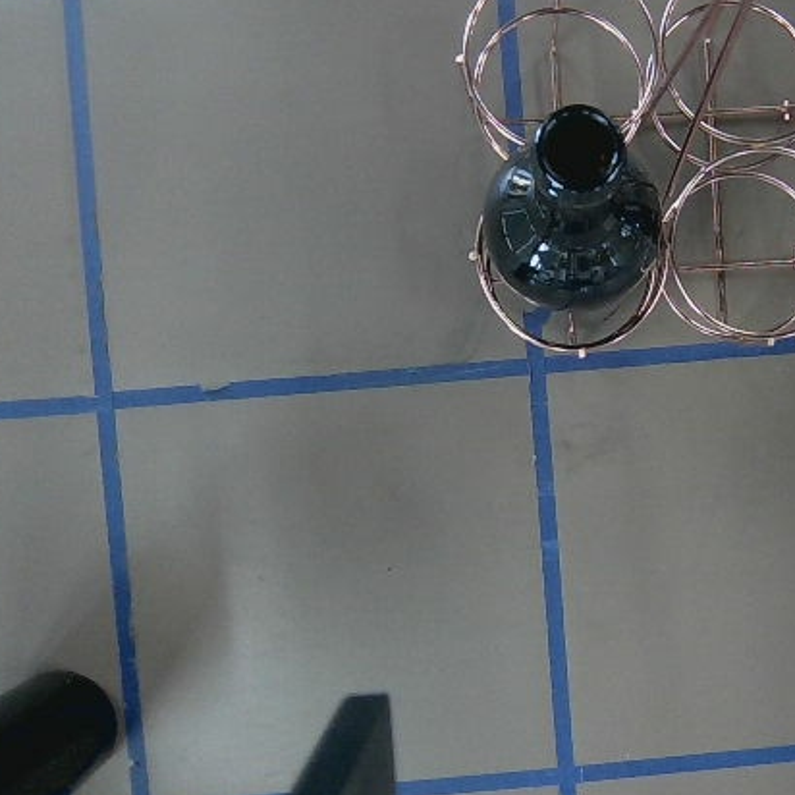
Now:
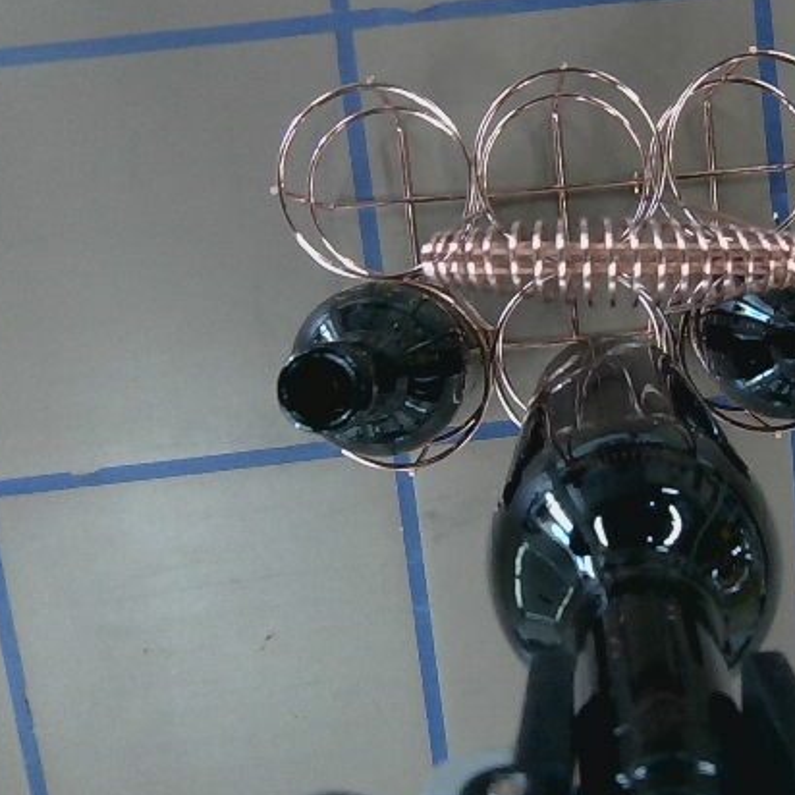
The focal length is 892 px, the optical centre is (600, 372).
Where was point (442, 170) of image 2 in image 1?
[594, 93]
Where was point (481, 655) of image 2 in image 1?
[609, 598]
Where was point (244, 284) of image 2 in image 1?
[389, 199]
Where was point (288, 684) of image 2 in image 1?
[406, 621]
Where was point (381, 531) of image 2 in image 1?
[512, 460]
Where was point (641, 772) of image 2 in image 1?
moved
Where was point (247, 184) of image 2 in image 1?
[400, 100]
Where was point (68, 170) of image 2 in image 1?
[225, 80]
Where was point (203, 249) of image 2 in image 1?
[352, 163]
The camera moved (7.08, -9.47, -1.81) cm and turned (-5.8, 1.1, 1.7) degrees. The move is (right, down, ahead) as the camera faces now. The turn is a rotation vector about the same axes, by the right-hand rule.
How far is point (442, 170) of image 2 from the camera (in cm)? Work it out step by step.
Same point in image 1: (594, 93)
Lens distortion: small
With the camera's turn undone = (594, 93) rotated by (5.8, -1.1, -1.7) degrees = (566, -9)
Disparity in y = -9 - 170 = -179 px
Pixels from centre = -9 - 372 = -381 px
Depth = (focal length · move down - pixels from centre · move ahead) / disparity = (892 · (-9.47) - (-381) · (-1.81)) / (-179) = (-8447.24 - 689.61) / (-179) = -9136.85 / (-179) = 51.0 cm
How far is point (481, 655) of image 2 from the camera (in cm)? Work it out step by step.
Same point in image 1: (609, 598)
Lens distortion: small
With the camera's turn undone = (609, 598) rotated by (5.8, -1.1, -1.7) degrees = (597, 504)
Disparity in y = 504 - 655 = -151 px
Pixels from centre = 504 - 372 = 132 px
Depth = (focal length · move down - pixels from centre · move ahead) / disparity = (892 · (-9.47) - 132 · (-1.81)) / (-151) = (-8447.24 - (-238.92)) / (-151) = -8208.32 / (-151) = 54.4 cm
